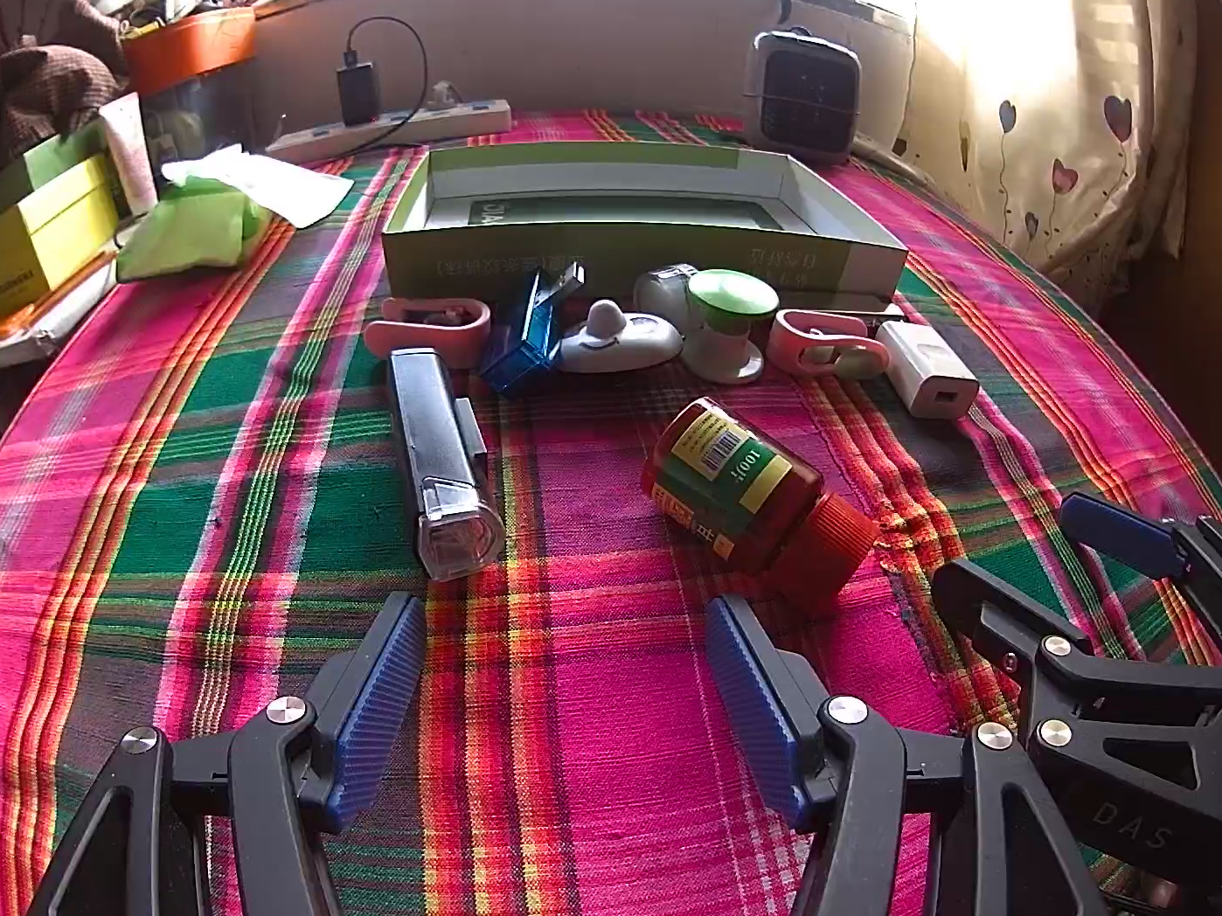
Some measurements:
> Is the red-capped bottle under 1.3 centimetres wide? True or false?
false
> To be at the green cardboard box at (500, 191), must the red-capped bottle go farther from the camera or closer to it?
farther
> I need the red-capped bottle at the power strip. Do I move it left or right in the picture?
left
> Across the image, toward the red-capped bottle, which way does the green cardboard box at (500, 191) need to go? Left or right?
right
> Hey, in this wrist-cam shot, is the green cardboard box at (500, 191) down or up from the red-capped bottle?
up
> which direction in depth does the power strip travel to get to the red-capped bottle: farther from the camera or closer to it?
closer
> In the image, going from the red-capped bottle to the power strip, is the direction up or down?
up
